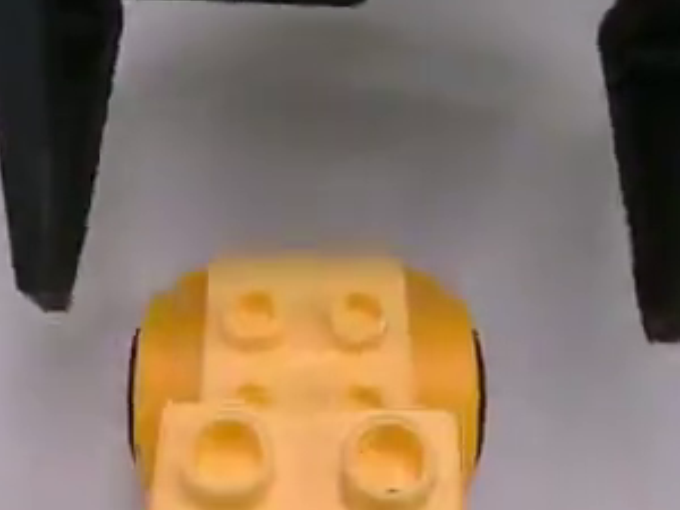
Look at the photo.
- estimated depth of point (243, 400): 12.2cm
- lens-to-point (477, 30) distance: 23.7cm
- camera range to point (520, 388): 17.7cm
- point (436, 311) z distance from camera: 13.4cm
- camera range to point (338, 300): 13.3cm
